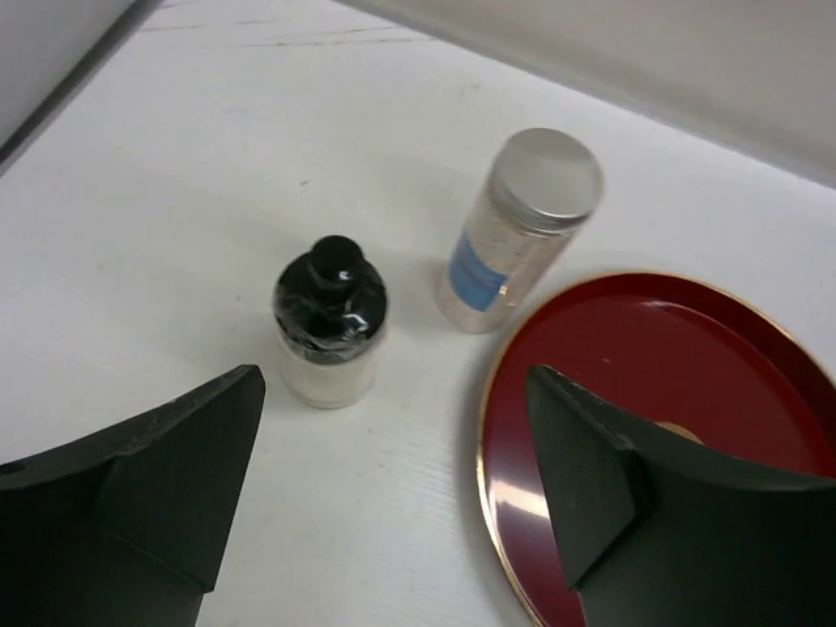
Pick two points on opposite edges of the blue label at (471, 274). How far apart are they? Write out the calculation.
Physical span ≈ 3.9 cm
Edges: (453, 255), (494, 299)
Span in pixels = √((494 − 453)² + (299 − 255)²) = 60 px
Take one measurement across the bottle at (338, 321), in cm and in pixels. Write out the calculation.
Physical span ≈ 5.3 cm
Edges: (277, 321), (384, 321)
Span in pixels = 384 − 277 = 107 px
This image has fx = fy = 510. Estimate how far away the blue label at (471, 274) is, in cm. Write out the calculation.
Depth = focal length × physical span ÷ span in pixels = 510 × 3.9 ÷ 60 = 33.1 cm
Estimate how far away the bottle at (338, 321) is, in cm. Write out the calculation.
Depth = focal length × physical span ÷ span in pixels = 510 × 5.3 ÷ 107 = 25.3 cm
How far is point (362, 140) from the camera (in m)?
0.441
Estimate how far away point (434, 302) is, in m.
0.387
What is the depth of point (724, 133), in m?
0.530
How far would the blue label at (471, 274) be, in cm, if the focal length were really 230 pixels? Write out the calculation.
Depth = focal length × physical span ÷ span in pixels = 230 × 3.9 ÷ 60 = 14.9 cm
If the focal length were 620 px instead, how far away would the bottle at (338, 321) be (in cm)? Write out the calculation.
Depth = focal length × physical span ÷ span in pixels = 620 × 5.3 ÷ 107 = 30.7 cm
